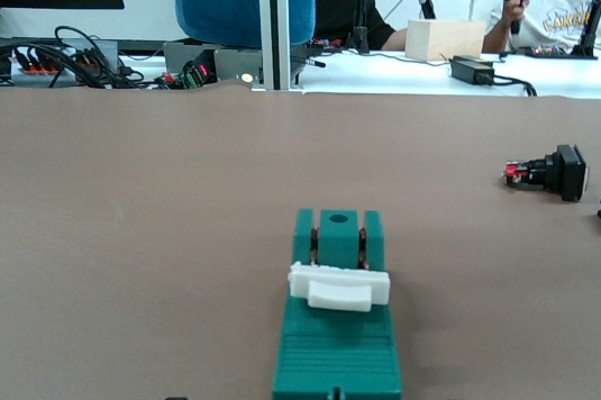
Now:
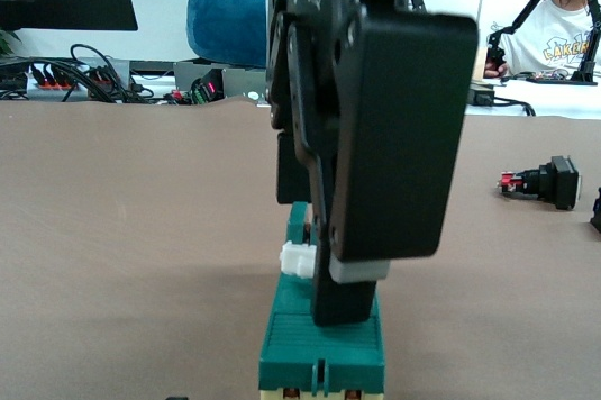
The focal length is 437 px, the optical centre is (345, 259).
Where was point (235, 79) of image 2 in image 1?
[228, 60]
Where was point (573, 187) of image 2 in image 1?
[580, 178]
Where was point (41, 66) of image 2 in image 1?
[24, 50]
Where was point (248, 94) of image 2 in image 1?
[242, 77]
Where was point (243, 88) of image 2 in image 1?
[236, 70]
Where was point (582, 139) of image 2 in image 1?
[585, 122]
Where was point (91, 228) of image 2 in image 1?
[87, 232]
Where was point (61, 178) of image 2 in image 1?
[53, 175]
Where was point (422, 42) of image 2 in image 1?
moved
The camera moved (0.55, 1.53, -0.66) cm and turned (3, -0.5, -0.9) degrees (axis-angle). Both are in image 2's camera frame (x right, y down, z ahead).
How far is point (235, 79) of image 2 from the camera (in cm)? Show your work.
In image 1: (228, 60)
Lens distortion: small
With the camera's turn undone = (228, 60) rotated by (-3, 0.5, 0.9) degrees = (237, 86)
Parallax in y = 86 − 79 = 7 px, too small to triangulate
Depth by eye ≈ 78.8 cm
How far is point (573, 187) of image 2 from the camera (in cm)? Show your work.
In image 1: (580, 178)
Lens distortion: small
With the camera's turn undone = (580, 178) rotated by (-3, 0.5, 0.9) degrees = (584, 205)
Parallax in y = 205 − 187 = 18 px
Pixels from centre = 205 − 259 = -54 px
Depth = (focal length × move down − pixels from centre × move ahead) ÷ parallax = (437 × 1.53 − (-54) × (-0.66)) ÷ 18 = (668.61 − 35.64) ÷ 18 = 632.97 ÷ 18 = 35.2 cm
